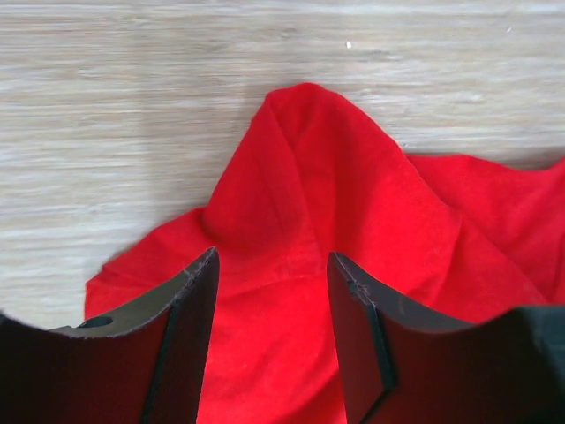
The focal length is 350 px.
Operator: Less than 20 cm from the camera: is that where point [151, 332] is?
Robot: Yes.
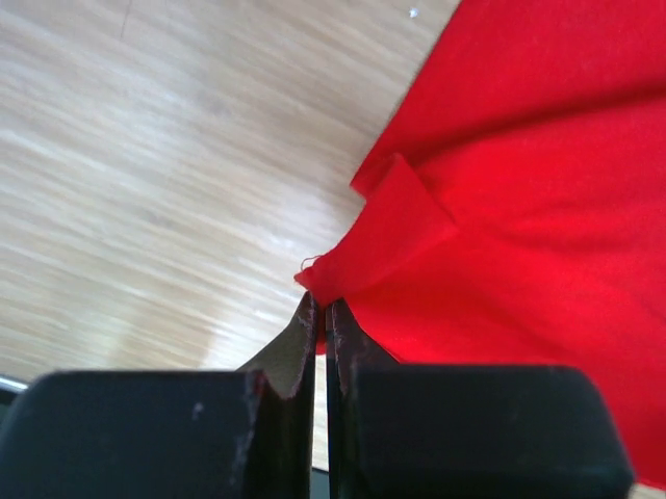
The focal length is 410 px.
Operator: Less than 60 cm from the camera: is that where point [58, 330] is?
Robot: Yes.
